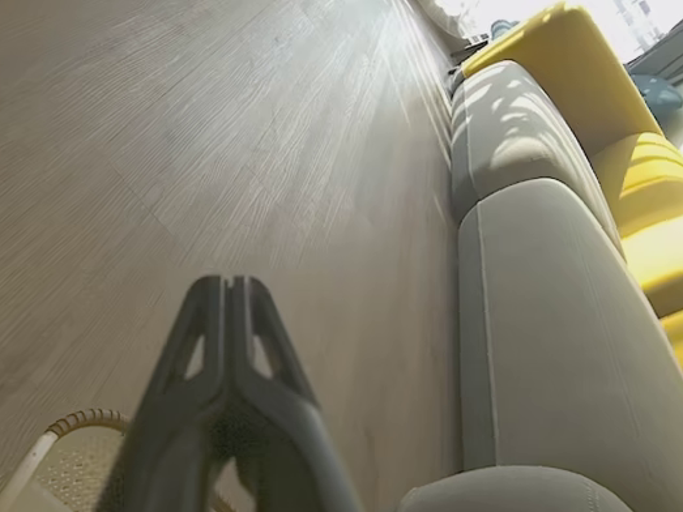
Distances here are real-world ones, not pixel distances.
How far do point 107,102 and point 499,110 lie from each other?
164.6 centimetres

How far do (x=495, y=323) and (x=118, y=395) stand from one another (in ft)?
2.919

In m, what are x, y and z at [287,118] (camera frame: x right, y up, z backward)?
(-0.113, 0.288, -1.304)

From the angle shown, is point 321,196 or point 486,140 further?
point 486,140

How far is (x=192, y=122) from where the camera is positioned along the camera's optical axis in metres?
0.988

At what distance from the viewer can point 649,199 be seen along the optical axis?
231.6 centimetres

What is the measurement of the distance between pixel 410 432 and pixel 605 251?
699mm

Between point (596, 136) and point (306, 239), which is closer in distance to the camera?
point (306, 239)

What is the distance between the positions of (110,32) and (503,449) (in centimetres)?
90.3

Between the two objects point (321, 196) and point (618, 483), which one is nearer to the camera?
point (618, 483)

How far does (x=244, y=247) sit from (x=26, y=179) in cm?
36.0

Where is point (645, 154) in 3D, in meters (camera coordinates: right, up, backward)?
(1.146, 0.393, -2.579)

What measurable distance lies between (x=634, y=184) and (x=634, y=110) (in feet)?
1.567

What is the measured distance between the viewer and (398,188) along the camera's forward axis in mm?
1688

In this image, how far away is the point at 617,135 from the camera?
109.46 inches

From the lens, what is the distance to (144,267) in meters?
0.739

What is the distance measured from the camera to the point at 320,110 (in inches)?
58.32

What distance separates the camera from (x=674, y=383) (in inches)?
50.27

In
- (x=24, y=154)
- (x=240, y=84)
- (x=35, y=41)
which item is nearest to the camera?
(x=24, y=154)

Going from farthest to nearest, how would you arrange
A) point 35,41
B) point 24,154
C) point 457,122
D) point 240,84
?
point 457,122 > point 240,84 > point 35,41 > point 24,154

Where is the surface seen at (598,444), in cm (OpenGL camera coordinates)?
(36.8, -27.2, -99.8)

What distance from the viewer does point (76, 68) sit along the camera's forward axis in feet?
2.632

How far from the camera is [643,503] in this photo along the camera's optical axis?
0.920m
